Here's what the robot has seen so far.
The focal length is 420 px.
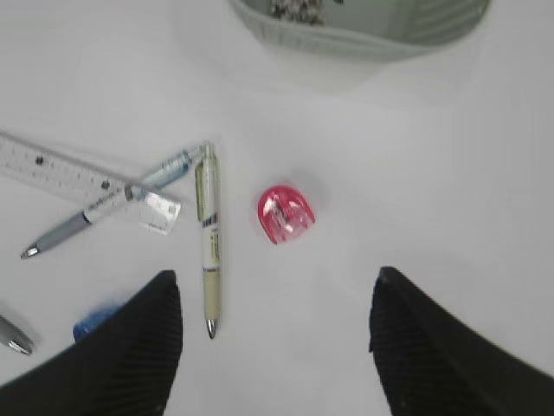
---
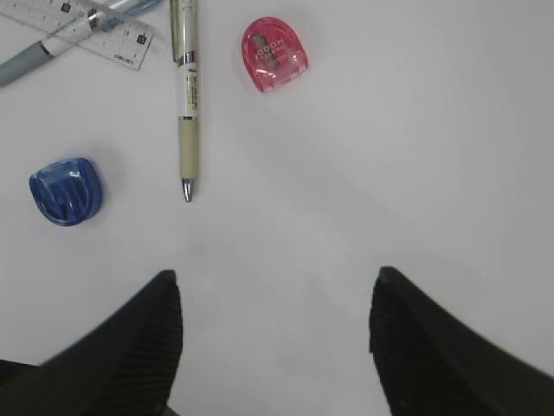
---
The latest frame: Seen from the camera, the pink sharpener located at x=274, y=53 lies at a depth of 26 cm.
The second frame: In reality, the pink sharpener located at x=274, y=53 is 4 cm wide.
